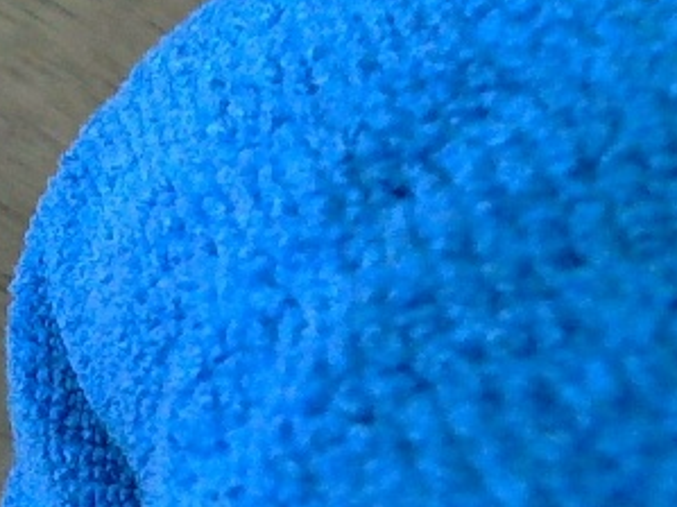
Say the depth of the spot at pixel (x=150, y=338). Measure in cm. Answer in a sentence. The range from the camera to the spot at pixel (x=150, y=338) is 6.6 cm.
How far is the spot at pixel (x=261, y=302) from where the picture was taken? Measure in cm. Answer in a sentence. The depth of the spot at pixel (x=261, y=302) is 6.1 cm.
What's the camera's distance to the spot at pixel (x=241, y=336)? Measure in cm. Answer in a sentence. From the viewpoint of this photo, the spot at pixel (x=241, y=336) is 6.0 cm away.
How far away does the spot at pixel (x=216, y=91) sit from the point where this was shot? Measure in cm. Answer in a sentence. The spot at pixel (x=216, y=91) has a depth from the camera of 7.2 cm.
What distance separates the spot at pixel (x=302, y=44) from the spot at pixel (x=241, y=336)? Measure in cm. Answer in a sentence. The direct distance between the spot at pixel (x=302, y=44) and the spot at pixel (x=241, y=336) works out to 2.4 cm.
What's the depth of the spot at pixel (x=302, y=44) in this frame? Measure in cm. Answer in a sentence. From the lens, the spot at pixel (x=302, y=44) is about 7.0 cm away.
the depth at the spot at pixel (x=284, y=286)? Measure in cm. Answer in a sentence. Seen from the camera, the spot at pixel (x=284, y=286) lies at a depth of 6.0 cm.
